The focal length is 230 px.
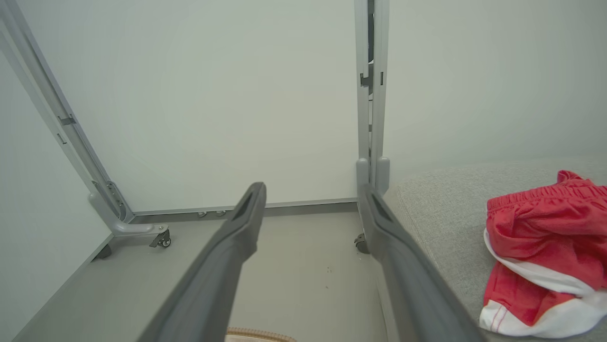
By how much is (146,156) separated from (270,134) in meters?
0.471

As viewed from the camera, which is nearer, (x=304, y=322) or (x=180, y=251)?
(x=304, y=322)

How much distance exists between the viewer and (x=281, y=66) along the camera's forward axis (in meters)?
0.663

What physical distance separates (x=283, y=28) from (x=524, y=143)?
0.809 meters

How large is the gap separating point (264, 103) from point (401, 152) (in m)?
0.464

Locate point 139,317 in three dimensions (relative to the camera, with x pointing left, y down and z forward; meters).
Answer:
(0.466, 0.414, 0.647)

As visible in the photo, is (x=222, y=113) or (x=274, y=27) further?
(x=222, y=113)

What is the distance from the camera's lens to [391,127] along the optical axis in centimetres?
72.2

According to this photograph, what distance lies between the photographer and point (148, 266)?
0.811 m

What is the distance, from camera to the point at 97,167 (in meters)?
0.860

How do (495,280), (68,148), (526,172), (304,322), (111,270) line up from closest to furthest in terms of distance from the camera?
1. (495,280)
2. (526,172)
3. (304,322)
4. (68,148)
5. (111,270)

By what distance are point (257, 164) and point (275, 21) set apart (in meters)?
0.436

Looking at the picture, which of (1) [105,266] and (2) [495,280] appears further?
(1) [105,266]

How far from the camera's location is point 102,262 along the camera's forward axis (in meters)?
0.857

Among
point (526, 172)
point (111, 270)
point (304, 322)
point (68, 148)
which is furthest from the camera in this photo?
point (111, 270)

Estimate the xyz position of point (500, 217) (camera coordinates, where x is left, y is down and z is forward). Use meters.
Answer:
(-0.203, 0.047, 0.234)

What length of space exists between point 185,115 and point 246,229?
30.91 inches

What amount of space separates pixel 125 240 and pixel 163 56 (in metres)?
0.743

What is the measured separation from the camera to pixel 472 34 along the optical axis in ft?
1.923

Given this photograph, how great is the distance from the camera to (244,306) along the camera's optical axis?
2.083 feet

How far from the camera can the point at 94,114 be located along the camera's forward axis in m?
0.772

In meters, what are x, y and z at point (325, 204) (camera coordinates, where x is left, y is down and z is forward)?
(-0.084, 0.122, 0.879)

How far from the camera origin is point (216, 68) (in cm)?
67.6
